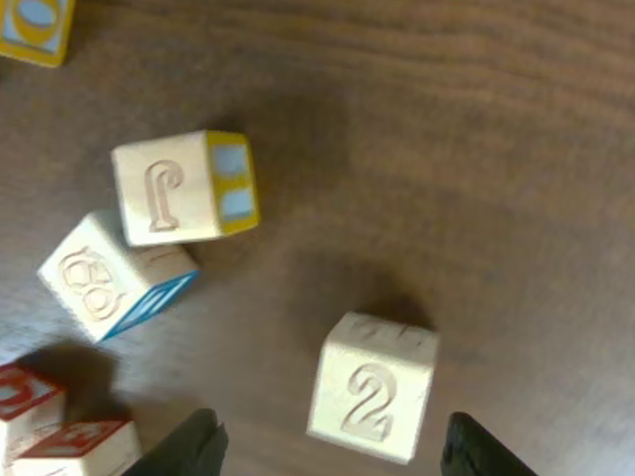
Question: Please tell me whether pixel (519, 401) or pixel (14, 233) is farther from the camera.
A. pixel (519, 401) B. pixel (14, 233)
Answer: B

Question: Pixel (550, 250) is how far from the camera?
A. 72 millimetres B. 150 millimetres
Answer: B

Question: how far is it pixel (538, 66) to pixel (550, 250)
A. 33 millimetres B. 53 millimetres
Answer: B

Question: Can you measure pixel (51, 230) to pixel (106, 214)?
A. 30 millimetres B. 54 millimetres
Answer: B

Question: What depth would a depth sensor at the camera report for pixel (106, 214)?
A. 101 millimetres B. 160 millimetres C. 255 millimetres D. 404 millimetres
Answer: B

